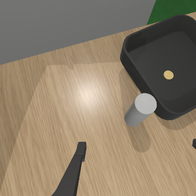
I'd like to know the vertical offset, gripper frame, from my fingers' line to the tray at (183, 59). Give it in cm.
Up: 5.9cm.
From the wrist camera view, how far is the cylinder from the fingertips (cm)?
9.2cm.
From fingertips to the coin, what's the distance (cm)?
23.8cm.
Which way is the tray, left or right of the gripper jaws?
Right.
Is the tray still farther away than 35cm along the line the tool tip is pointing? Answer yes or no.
No.
